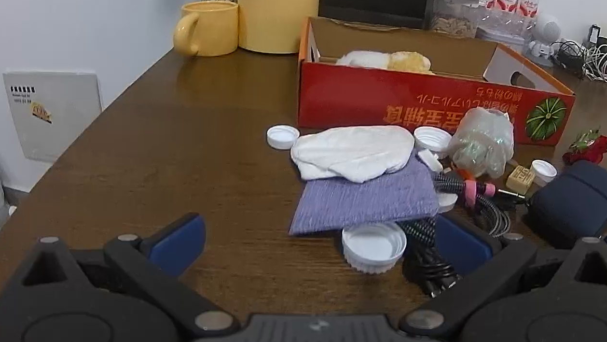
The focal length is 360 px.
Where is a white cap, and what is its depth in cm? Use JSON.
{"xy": [374, 246], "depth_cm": 21.5}
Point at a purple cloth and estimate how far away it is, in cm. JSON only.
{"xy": [364, 203], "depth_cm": 24.4}
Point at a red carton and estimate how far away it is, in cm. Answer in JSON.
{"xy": [429, 106], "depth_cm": 35.1}
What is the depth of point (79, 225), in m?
0.211
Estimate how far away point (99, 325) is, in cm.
5.0
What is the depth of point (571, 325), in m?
0.048
